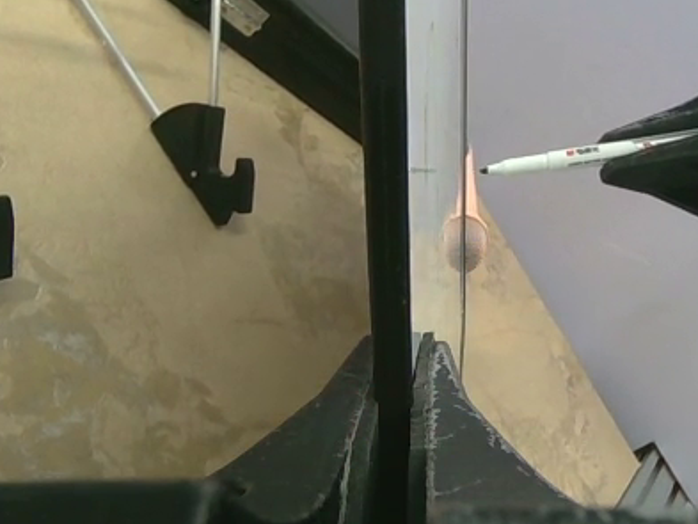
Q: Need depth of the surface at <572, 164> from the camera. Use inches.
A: The range from the camera to the surface at <572, 164> is 12.6 inches.
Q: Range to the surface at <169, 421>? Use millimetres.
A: The camera is separated from the surface at <169, 421> by 310 millimetres.
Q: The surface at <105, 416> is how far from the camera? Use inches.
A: In camera coordinates, the surface at <105, 416> has a depth of 11.4 inches.
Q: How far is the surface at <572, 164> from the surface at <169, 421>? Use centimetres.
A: The straight-line distance between the surface at <572, 164> and the surface at <169, 421> is 21.6 centimetres.
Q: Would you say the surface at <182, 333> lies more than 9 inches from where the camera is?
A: Yes.
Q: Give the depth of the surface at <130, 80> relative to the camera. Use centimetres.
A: Seen from the camera, the surface at <130, 80> lies at a depth of 41.8 centimetres.
